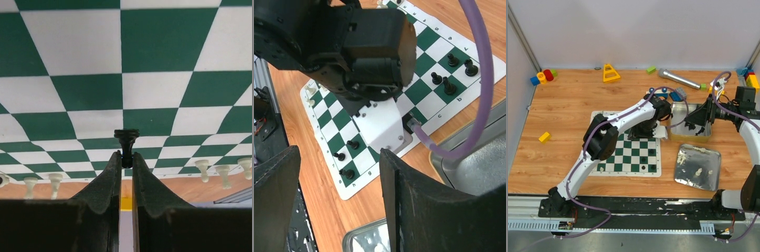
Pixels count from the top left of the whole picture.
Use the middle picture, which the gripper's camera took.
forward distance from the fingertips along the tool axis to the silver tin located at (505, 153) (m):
0.070
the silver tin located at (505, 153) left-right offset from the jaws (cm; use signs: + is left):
-20.2
